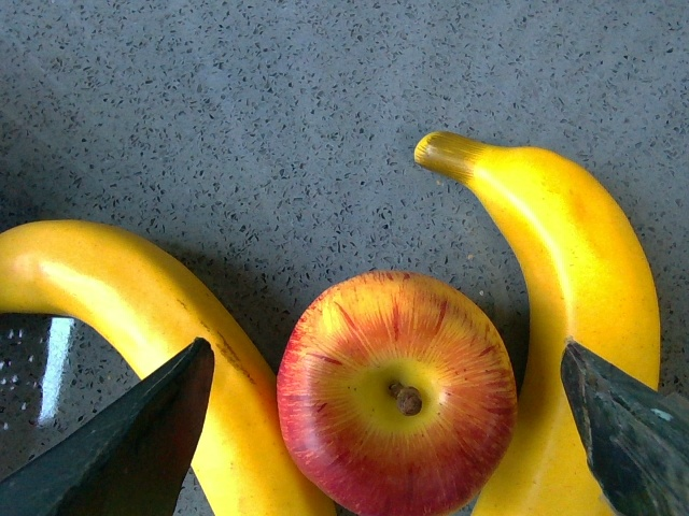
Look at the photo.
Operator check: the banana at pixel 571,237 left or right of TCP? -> right
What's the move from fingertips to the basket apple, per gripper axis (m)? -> 0.007 to the right; 0.021 down; 0.009 forward
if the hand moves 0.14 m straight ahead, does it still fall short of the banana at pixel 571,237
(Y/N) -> N
